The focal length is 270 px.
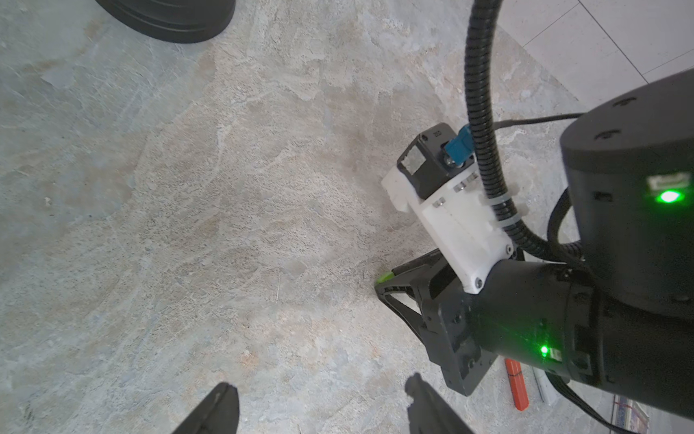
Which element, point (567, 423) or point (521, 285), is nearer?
point (521, 285)

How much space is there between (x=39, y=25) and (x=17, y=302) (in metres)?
0.162

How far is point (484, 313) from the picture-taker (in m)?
0.169

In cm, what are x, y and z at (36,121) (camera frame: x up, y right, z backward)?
(5.5, -18.9, -15.4)

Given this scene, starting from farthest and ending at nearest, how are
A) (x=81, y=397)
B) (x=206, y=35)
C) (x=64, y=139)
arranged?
(x=206, y=35), (x=64, y=139), (x=81, y=397)

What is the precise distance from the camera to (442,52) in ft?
1.223

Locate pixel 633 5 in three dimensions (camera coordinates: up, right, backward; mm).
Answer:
(279, 405, -448)

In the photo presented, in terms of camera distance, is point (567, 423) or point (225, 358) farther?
point (567, 423)

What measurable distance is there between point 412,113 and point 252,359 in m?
0.284

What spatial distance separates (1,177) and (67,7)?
0.378 feet

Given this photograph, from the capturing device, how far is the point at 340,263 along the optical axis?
0.238 m

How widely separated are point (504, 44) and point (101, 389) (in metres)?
0.603

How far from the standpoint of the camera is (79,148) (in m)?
0.161

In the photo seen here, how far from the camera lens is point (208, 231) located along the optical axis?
189 millimetres

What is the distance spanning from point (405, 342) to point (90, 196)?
266 millimetres

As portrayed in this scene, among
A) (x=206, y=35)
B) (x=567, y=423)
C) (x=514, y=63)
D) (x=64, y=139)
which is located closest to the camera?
(x=64, y=139)

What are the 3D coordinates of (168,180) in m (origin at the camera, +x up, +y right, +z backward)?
(0.023, -0.125, -0.183)

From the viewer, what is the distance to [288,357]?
199mm

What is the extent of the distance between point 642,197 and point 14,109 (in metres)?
0.304

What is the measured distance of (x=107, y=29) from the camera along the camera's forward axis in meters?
0.185

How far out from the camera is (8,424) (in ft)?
0.391

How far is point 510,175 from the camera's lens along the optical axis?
400mm

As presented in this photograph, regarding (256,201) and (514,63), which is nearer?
(256,201)
